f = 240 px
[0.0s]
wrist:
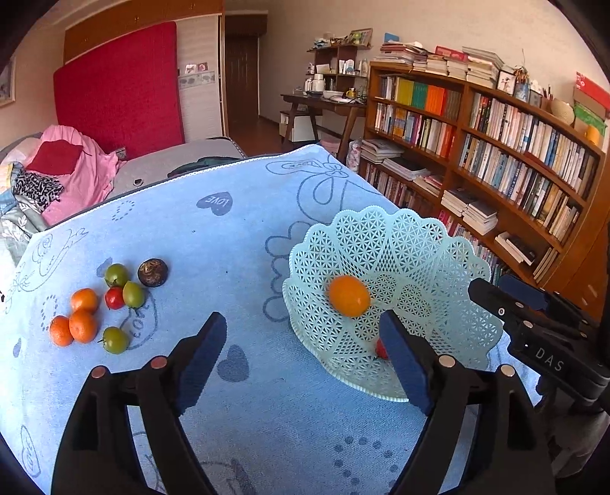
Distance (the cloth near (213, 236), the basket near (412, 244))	26.3 cm
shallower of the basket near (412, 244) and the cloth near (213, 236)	The basket
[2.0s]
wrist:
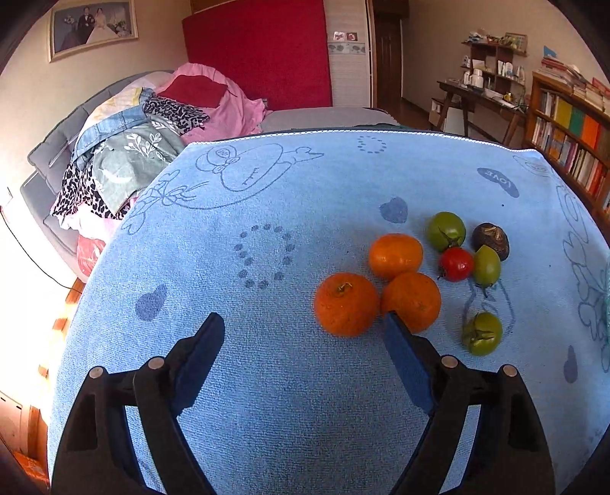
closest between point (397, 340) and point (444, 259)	Point (397, 340)
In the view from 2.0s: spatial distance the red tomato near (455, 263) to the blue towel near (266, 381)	15.3 cm
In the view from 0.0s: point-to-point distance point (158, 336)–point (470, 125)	150.4 cm
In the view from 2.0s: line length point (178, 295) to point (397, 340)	15.9 cm
